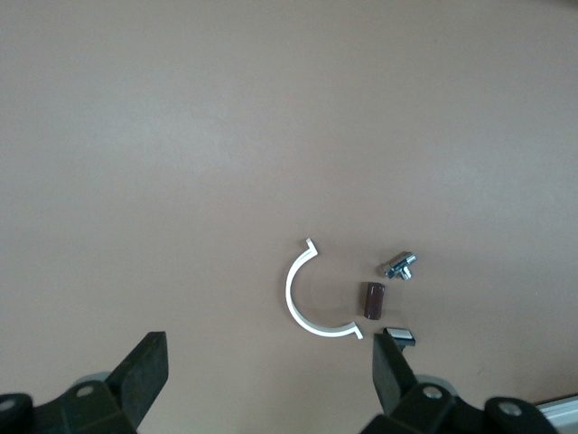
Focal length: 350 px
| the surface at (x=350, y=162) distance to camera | 24.0 inches |
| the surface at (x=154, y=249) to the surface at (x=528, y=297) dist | 27.1 inches |
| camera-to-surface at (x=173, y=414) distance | 25.8 inches |
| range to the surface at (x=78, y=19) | 22.8 inches |
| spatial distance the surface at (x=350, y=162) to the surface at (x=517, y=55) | 13.3 inches |
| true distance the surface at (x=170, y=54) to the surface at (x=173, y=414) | 25.6 inches |
